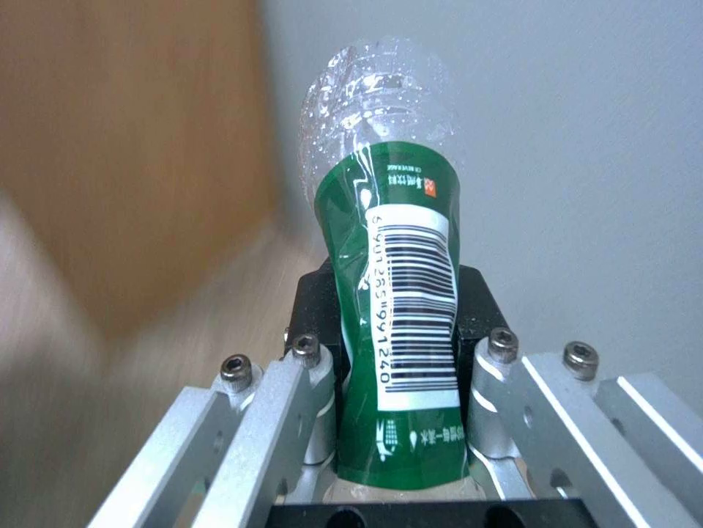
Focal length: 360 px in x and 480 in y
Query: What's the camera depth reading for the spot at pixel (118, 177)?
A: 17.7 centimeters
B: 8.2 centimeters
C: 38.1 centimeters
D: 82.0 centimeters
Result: C: 38.1 centimeters
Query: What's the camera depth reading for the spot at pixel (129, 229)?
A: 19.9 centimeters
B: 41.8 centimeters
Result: B: 41.8 centimeters
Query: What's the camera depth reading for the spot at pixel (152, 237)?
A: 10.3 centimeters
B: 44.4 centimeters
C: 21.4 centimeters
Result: B: 44.4 centimeters
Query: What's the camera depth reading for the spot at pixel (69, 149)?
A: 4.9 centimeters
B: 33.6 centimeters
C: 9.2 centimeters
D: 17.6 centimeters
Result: B: 33.6 centimeters
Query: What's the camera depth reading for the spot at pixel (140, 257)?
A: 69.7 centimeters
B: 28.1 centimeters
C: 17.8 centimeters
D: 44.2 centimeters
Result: D: 44.2 centimeters
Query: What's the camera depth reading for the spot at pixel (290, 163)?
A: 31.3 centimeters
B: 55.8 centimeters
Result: B: 55.8 centimeters
